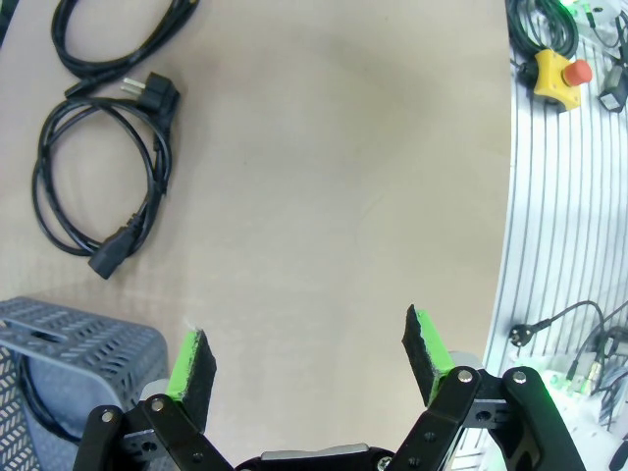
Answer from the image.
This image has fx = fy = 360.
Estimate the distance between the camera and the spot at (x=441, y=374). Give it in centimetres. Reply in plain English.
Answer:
9.9 cm, roughly.
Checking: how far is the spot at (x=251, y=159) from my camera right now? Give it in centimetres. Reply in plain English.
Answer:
29.7 cm from the camera.
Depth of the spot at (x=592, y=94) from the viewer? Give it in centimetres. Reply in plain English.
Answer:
About 47.0 cm.
